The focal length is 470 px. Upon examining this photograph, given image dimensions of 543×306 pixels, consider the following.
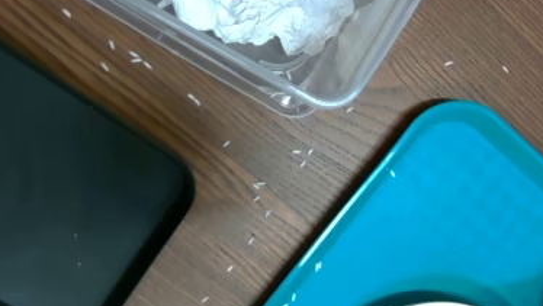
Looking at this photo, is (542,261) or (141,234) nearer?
(141,234)

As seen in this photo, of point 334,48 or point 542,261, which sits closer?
point 334,48

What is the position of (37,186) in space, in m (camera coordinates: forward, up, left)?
(0.321, -0.023, 0.159)

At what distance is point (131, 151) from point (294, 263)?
0.467ft

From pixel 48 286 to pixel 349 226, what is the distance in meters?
0.22

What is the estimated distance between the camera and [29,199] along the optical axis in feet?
1.05

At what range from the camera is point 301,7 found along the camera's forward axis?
318 millimetres

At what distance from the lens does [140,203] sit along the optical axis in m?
0.33

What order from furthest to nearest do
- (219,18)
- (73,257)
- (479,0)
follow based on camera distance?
(479,0) > (73,257) > (219,18)

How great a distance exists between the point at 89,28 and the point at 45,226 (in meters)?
0.14

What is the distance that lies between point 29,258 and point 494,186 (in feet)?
1.14

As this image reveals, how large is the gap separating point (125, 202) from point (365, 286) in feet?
0.62

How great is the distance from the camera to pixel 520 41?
36.0cm

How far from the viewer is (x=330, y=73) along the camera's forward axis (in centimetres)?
33.5

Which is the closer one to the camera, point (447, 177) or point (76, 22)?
point (76, 22)

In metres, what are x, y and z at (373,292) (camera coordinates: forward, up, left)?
(0.357, -0.108, -0.079)

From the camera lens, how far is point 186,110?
0.33 meters

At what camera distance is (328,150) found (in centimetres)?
34.7

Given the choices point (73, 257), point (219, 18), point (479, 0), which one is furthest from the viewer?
point (479, 0)

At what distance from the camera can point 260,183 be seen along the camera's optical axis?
1.124 ft

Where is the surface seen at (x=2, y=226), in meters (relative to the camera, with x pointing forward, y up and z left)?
(0.321, -0.051, 0.183)

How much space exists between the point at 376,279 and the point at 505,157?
13.8cm

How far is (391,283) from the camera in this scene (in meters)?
0.36
